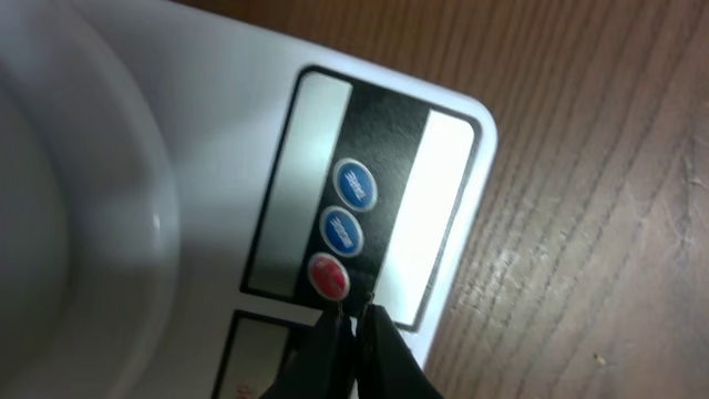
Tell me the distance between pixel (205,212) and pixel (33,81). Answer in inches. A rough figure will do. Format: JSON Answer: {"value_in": 2}
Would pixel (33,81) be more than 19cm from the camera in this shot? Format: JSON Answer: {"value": false}
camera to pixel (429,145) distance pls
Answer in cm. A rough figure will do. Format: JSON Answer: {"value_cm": 11}
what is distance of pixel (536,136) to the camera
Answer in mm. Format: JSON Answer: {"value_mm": 122}
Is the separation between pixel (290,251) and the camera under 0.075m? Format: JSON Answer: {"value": false}
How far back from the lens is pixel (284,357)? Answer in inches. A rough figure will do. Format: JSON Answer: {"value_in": 4}
